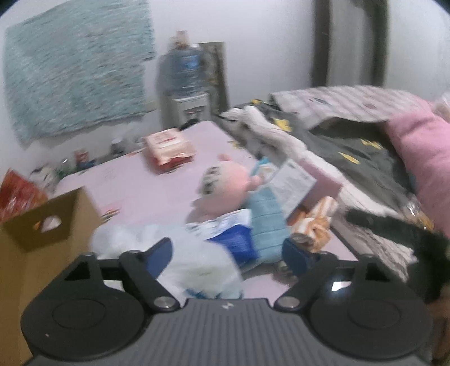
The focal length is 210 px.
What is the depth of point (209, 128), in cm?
69.2
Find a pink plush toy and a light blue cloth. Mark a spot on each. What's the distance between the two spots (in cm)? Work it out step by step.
Pink plush toy: pixel (225, 184), depth ≈ 32.8 cm
Light blue cloth: pixel (74, 67), depth ≈ 104.6 cm
Gap across the image ≈ 145.8 cm
Depth gap = 104.6 - 32.8 = 71.8 cm
Straight-line distance = √(gap across the image² + depth gap²) = √(145.8² + 71.8²) = 162.5 cm
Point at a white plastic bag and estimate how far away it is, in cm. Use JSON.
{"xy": [202, 270], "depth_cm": 20.7}
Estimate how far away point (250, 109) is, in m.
0.614
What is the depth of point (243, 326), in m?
0.050
